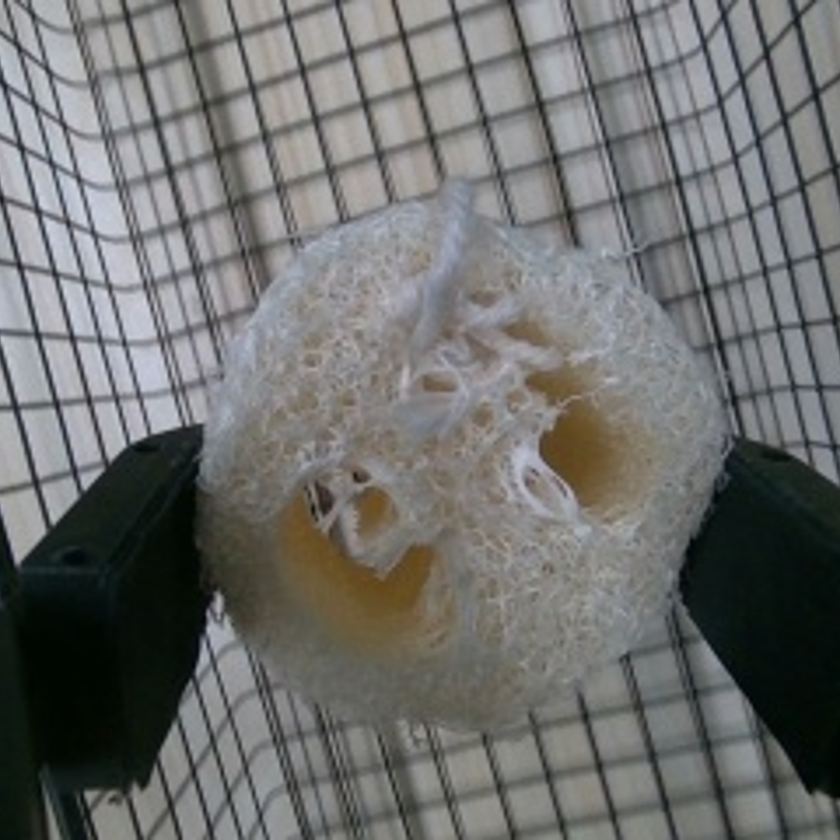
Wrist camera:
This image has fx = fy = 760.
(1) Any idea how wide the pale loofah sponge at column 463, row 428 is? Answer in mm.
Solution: 52mm.
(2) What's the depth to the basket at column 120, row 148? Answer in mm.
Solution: 189mm.
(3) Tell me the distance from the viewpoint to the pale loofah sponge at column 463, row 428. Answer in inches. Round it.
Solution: 3in.
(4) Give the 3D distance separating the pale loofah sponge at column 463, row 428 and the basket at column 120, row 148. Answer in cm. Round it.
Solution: 15cm.
